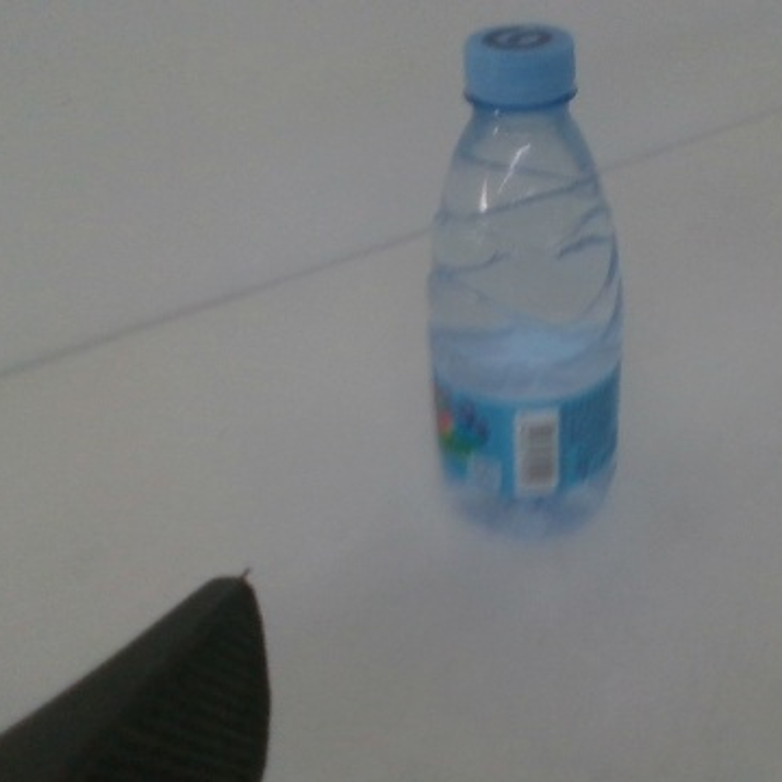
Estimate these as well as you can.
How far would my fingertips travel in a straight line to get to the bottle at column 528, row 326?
17.8 centimeters
